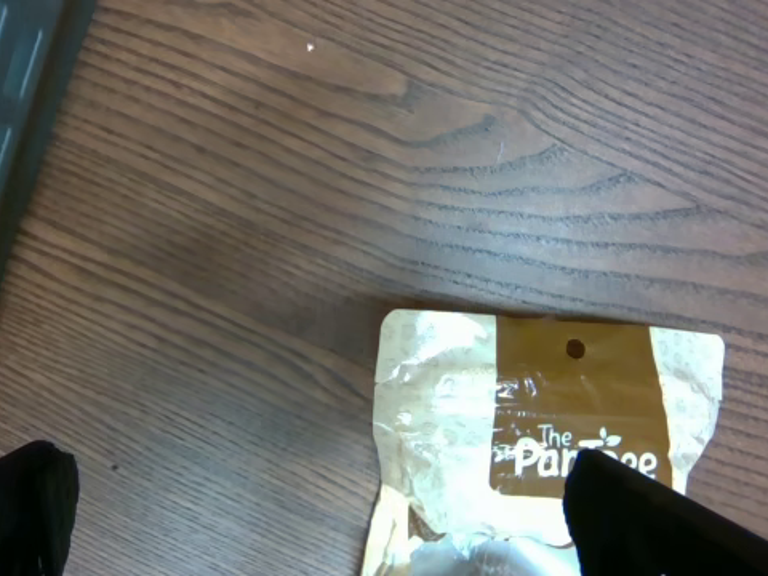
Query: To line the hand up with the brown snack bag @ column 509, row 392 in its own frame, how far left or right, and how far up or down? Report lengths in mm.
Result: right: 73 millimeters, down: 46 millimeters
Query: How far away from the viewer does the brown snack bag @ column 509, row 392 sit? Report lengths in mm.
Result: approx. 190 millimeters
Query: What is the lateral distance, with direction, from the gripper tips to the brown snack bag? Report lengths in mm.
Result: right: 73 millimeters
